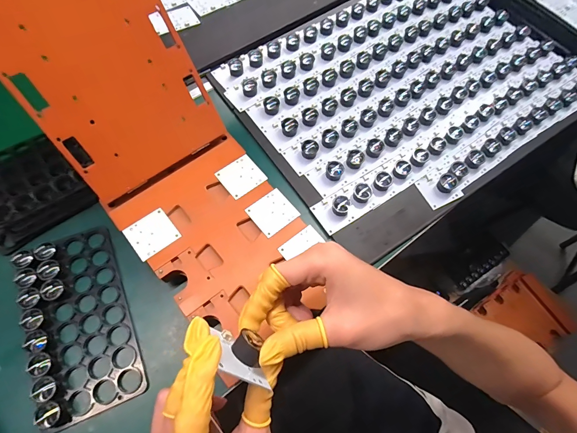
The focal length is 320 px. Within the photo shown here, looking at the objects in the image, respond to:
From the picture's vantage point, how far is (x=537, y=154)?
703mm

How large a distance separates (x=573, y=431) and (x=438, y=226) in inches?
25.97

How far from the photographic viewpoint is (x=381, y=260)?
391 mm

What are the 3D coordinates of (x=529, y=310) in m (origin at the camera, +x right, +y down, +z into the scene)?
(0.651, 0.256, 0.860)

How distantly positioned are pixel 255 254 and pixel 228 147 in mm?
144

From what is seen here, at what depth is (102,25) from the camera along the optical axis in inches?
12.08

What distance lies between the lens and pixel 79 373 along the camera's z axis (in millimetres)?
314

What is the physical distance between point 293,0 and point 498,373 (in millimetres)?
602

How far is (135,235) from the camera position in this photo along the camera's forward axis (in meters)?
0.35

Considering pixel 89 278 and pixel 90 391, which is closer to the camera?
pixel 90 391

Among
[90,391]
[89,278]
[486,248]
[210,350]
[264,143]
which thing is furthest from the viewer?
[486,248]

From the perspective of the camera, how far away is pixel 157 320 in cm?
34.2

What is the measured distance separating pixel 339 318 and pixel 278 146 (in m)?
0.29

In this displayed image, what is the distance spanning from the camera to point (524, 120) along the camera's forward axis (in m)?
0.47

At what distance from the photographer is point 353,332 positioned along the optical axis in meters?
0.21

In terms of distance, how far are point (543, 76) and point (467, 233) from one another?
19.71 inches

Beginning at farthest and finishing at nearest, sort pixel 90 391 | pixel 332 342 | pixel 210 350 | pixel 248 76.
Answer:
pixel 248 76 > pixel 90 391 > pixel 332 342 > pixel 210 350

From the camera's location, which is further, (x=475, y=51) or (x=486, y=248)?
(x=486, y=248)

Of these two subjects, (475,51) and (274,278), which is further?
(475,51)

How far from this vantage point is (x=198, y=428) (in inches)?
6.37

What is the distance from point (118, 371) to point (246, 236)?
0.620 ft

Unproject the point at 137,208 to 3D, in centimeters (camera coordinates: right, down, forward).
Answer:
(-17.0, -0.8, 36.3)

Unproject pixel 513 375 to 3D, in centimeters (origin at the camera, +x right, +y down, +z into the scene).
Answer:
(21.6, 15.4, 30.2)
